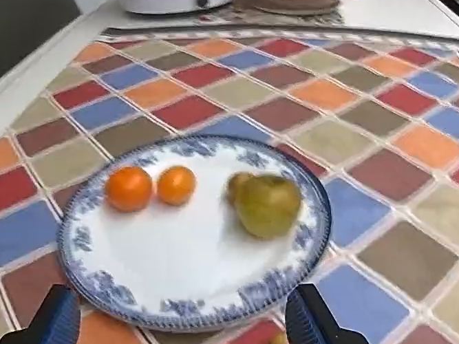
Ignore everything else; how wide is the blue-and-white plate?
around 21.1 cm
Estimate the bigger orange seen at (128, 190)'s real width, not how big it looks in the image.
around 3.9 cm
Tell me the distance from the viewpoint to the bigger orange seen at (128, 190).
around 34.4 cm
